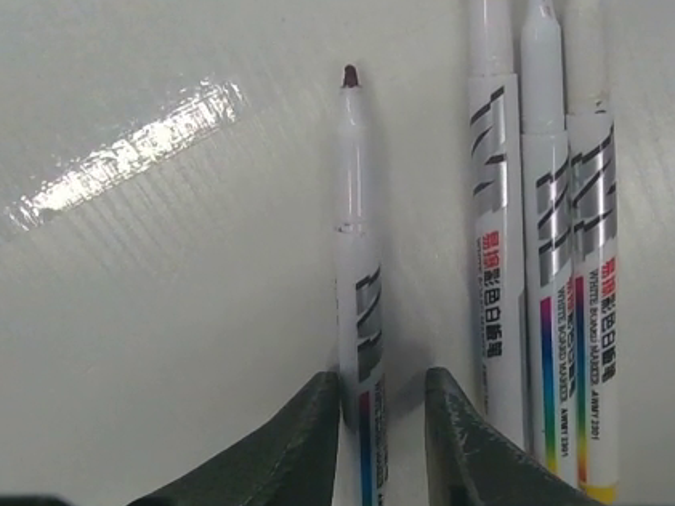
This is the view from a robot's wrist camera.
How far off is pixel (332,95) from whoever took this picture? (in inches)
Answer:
Approximately 5.1 in
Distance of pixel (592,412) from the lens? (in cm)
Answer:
Approximately 14.2 cm
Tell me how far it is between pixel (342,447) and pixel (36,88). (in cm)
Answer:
Approximately 10.2 cm
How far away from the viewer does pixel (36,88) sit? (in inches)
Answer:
Approximately 5.2 in
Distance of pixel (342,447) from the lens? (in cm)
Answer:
Approximately 15.2 cm
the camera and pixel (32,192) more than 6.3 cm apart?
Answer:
Yep
